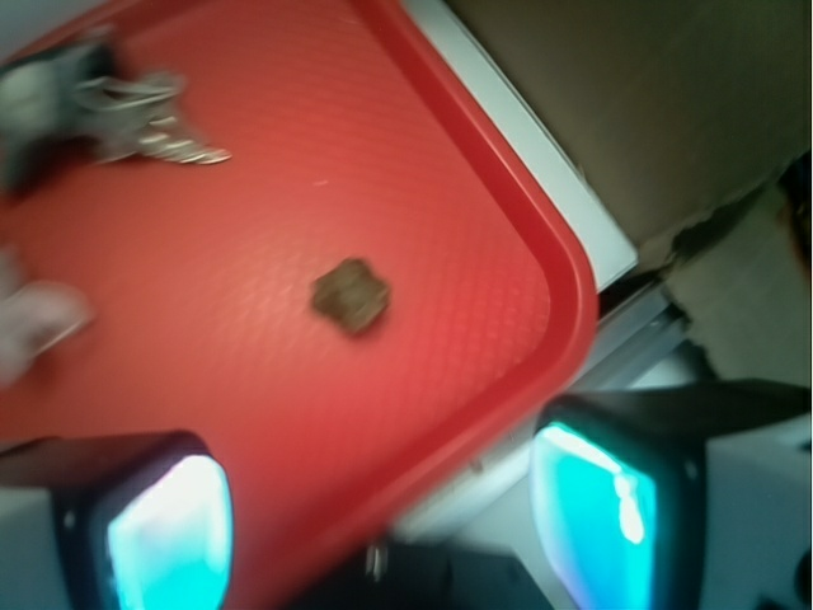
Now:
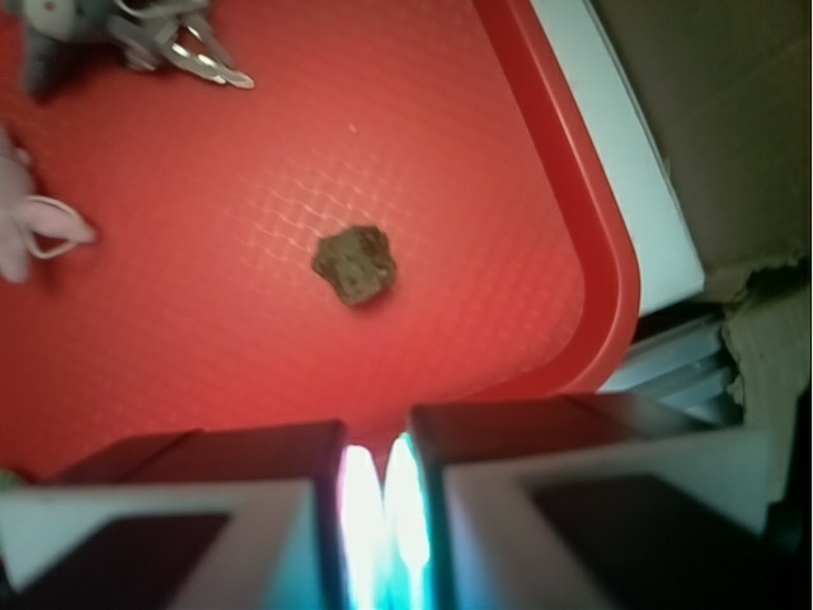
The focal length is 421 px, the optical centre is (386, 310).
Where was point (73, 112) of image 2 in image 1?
[49, 208]
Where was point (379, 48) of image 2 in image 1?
[330, 115]
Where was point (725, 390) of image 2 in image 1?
[685, 337]
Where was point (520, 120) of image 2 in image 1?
[459, 155]
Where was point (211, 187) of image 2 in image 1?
[201, 254]
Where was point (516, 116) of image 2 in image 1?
[455, 152]
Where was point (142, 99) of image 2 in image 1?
[120, 187]
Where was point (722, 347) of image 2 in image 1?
[669, 303]
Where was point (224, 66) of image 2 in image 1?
[197, 146]
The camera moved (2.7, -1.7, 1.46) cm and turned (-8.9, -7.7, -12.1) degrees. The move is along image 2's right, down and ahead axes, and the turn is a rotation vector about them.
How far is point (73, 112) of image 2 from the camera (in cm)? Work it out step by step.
Match in image 1: (49, 208)
Lens distortion: too large to triangulate
Estimated depth ≈ 18.2 cm
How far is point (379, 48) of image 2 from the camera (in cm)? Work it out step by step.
Match in image 1: (330, 115)
Lens distortion: too large to triangulate
Estimated depth ≈ 18.4 cm
